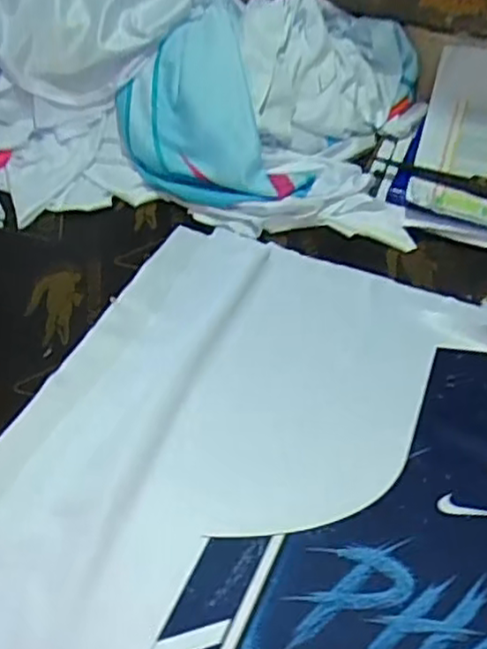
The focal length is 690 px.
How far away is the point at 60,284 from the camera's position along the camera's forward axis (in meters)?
0.737

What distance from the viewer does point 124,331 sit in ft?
2.237

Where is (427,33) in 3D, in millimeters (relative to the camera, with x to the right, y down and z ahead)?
(225, -355, 880)

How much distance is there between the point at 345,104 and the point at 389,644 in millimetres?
673

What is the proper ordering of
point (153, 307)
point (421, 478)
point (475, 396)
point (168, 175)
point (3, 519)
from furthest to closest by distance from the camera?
point (168, 175) > point (153, 307) > point (475, 396) > point (421, 478) > point (3, 519)

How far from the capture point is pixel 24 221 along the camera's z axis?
31.57 inches

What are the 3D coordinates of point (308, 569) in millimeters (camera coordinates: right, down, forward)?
(50, 189, 523)

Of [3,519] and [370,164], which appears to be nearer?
[3,519]

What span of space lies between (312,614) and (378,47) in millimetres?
707

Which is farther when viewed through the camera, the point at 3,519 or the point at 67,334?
the point at 67,334

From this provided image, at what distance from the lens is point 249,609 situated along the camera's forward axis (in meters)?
0.499

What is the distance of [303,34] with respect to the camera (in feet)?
3.069

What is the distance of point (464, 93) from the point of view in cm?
89.4

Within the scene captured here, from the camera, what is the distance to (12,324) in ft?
2.313

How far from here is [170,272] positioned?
29.65 inches

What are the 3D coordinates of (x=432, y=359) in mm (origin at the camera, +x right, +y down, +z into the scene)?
(186, 35, 683)

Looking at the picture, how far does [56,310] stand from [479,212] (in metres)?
0.483

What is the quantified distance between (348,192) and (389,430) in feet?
1.020

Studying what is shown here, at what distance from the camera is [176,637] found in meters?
0.482

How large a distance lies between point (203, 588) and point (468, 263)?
18.08 inches

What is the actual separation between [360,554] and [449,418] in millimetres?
166

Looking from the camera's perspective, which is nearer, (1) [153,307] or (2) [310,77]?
(1) [153,307]

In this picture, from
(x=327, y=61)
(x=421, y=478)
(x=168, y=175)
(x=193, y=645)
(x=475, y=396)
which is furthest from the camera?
(x=327, y=61)
